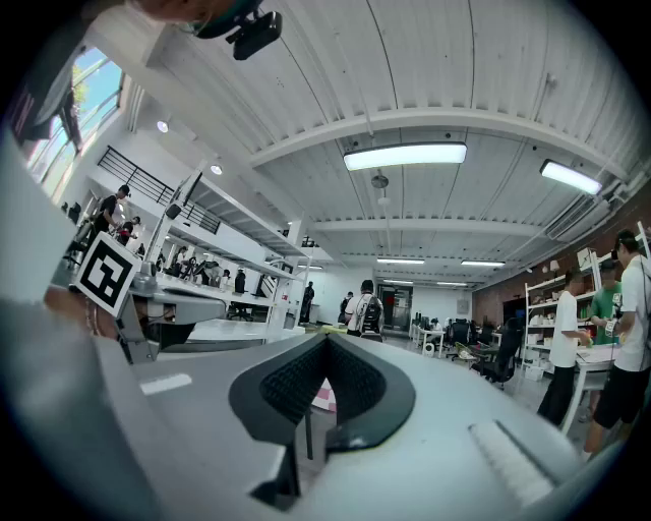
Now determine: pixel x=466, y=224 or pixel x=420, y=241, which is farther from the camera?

pixel x=420, y=241

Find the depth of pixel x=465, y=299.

439cm

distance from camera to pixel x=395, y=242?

358cm

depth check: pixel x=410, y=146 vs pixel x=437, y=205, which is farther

pixel x=437, y=205

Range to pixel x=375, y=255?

465cm

